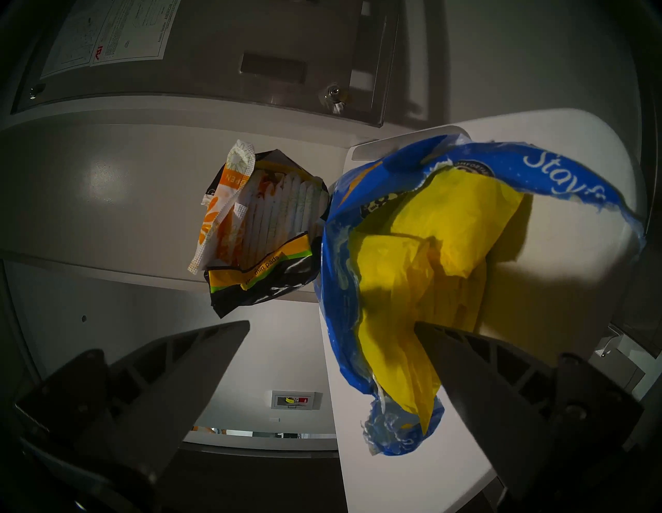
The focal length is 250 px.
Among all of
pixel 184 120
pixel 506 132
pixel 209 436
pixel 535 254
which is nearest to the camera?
pixel 535 254

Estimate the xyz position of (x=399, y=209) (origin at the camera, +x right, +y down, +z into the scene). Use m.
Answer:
(0.040, -0.028, 0.143)

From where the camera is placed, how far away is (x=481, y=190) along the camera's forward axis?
10.3cm

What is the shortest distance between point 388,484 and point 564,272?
25.2cm

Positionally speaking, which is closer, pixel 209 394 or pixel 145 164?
pixel 209 394

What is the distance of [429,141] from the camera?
13.1cm

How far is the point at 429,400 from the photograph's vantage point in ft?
0.37

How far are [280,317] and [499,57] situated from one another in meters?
2.68

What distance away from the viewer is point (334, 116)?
0.33m

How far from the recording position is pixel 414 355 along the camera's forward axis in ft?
0.38

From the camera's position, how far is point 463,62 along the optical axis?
1.237 ft

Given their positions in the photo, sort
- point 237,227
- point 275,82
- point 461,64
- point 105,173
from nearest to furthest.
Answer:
point 237,227
point 275,82
point 461,64
point 105,173

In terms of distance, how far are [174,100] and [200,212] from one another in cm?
42.6

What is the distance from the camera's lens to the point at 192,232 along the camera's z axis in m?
0.70

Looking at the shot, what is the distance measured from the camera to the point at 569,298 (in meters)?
0.09

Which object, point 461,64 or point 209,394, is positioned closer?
point 209,394

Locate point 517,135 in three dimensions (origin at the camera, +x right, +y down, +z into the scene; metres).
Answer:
(0.107, -0.070, 0.126)

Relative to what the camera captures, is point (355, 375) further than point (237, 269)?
No

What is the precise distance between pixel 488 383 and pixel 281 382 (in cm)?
337.6

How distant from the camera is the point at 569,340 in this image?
0.09 m

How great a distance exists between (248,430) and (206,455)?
110.72 inches

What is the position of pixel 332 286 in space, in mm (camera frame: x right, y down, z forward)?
(1, 16, 141)

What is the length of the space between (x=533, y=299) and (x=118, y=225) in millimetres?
929
